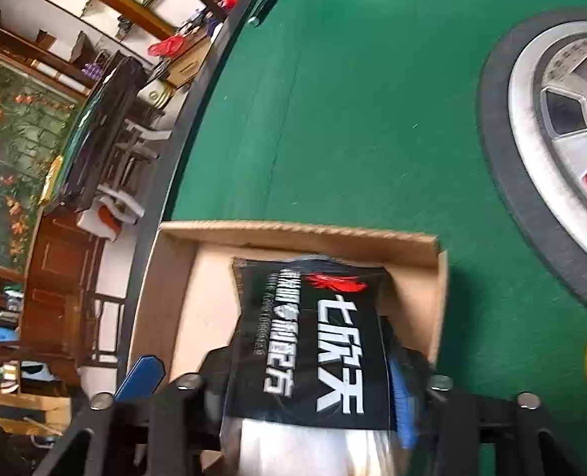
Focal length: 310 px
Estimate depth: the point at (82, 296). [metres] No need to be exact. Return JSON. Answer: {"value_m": 1.3}
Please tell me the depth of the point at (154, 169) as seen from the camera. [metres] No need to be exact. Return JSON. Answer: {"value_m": 2.2}
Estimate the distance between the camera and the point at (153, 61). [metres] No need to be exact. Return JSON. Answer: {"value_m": 2.3}
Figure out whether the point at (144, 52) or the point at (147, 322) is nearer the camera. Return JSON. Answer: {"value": "point at (147, 322)"}
